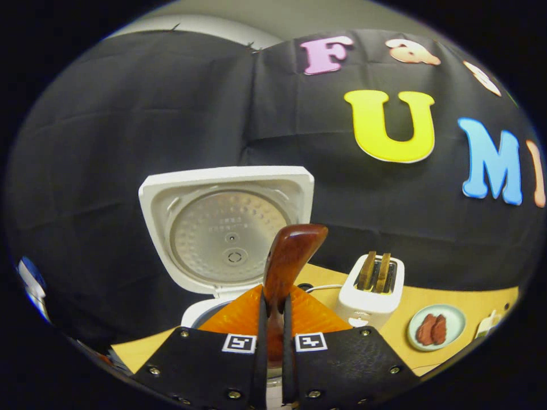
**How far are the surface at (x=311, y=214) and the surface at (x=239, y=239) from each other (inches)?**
approx. 21.7 in

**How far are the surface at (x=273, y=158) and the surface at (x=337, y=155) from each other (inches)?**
approx. 12.4 in

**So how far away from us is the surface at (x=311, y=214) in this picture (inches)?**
approx. 30.4 in

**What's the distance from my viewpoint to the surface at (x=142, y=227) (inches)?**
approx. 29.3 in

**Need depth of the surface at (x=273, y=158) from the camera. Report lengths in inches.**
approx. 33.1 in

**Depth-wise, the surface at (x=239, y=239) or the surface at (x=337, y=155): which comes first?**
the surface at (x=239, y=239)

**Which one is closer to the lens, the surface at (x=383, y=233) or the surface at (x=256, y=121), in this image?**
the surface at (x=383, y=233)

